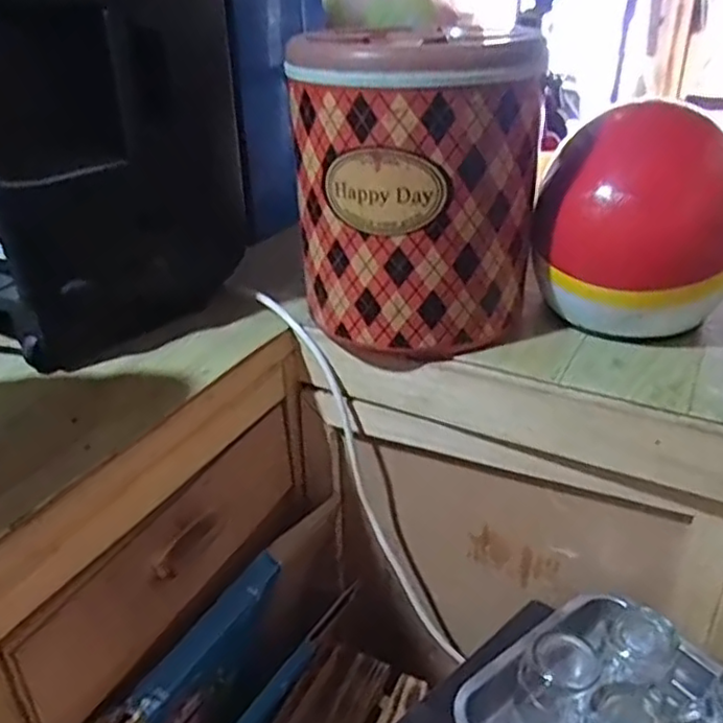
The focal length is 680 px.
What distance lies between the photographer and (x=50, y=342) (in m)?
0.744

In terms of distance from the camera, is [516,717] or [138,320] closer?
[516,717]

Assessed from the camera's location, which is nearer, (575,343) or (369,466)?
(575,343)

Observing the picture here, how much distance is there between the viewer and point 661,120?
0.789m

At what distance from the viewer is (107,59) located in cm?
65.4

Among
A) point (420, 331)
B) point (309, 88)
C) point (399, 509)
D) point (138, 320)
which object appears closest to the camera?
point (309, 88)

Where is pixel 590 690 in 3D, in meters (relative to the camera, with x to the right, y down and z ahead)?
(0.209, 0.300, 0.624)

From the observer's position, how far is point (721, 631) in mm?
735

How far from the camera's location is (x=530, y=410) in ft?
2.393

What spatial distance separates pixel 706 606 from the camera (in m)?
0.756

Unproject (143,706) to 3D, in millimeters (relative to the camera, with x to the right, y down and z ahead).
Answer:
(-196, 311, 616)

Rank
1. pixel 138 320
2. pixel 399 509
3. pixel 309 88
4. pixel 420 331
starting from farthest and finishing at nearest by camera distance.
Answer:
pixel 399 509, pixel 138 320, pixel 420 331, pixel 309 88

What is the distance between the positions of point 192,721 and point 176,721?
2.5 cm

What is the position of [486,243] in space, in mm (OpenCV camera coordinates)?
(129, -121, 707)

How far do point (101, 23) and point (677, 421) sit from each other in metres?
0.663

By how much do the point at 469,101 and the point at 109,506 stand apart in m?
0.494

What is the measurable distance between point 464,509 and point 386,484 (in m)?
0.108

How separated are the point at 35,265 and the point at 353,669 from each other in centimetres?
61.6

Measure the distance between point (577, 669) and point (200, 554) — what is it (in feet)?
1.314

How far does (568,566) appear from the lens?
0.824 meters

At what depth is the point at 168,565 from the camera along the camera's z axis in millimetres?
707

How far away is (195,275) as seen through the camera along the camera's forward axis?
86.1 centimetres

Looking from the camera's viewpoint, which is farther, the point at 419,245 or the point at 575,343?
the point at 575,343
